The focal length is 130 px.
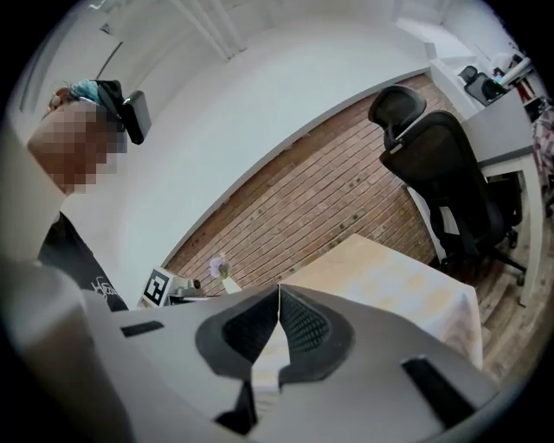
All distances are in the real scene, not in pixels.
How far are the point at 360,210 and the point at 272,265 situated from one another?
726 mm

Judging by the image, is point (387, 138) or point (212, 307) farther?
point (387, 138)

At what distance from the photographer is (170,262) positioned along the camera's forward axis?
1217 millimetres

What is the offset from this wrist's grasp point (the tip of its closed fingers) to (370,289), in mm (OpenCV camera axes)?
(229, 113, 153)

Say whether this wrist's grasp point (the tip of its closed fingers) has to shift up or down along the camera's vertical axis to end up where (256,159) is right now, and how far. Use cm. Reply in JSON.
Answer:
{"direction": "up", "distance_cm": 45.5}

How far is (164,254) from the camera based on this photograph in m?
1.06

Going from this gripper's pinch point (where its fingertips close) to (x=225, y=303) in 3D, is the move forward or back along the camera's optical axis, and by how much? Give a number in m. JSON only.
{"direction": "back", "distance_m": 0.035}

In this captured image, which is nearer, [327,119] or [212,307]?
[212,307]

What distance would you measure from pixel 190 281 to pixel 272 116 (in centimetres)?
100.9

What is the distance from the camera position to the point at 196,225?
3.140ft

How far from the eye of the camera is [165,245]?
1.05m

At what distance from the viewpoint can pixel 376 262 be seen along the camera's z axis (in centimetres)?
32.6

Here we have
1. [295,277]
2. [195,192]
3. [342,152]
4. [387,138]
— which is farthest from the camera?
[195,192]

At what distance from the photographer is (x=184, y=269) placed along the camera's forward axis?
1.16 metres

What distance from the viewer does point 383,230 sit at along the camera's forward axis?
2.454 feet

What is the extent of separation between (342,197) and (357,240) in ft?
1.15

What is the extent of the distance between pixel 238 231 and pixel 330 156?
868 mm

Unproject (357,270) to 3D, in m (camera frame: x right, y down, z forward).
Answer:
(0.250, 0.157, 0.369)

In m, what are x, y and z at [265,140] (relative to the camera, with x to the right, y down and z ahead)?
(-0.089, -0.532, 0.775)

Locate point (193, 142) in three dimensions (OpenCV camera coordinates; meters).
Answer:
(-0.736, -0.683, 0.907)

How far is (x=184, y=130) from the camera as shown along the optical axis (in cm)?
93.0

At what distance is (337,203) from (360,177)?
0.805 ft

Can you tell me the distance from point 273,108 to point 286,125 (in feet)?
0.60

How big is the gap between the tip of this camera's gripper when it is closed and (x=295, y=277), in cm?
64.2

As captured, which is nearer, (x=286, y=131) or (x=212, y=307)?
(x=212, y=307)

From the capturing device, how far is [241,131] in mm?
808

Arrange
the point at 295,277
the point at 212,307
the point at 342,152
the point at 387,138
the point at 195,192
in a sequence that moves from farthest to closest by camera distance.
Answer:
the point at 195,192
the point at 342,152
the point at 295,277
the point at 387,138
the point at 212,307
